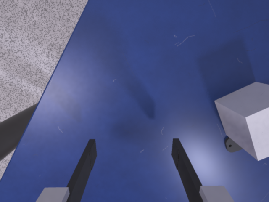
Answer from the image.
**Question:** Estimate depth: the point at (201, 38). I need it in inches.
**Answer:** 6.6 in

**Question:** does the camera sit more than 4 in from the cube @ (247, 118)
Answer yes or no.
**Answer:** yes

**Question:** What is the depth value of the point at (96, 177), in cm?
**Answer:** 21.7 cm

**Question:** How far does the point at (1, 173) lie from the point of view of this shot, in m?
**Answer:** 1.096 m

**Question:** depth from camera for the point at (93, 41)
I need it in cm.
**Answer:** 16.5 cm

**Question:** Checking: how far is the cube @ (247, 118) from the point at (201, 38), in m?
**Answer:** 0.094 m

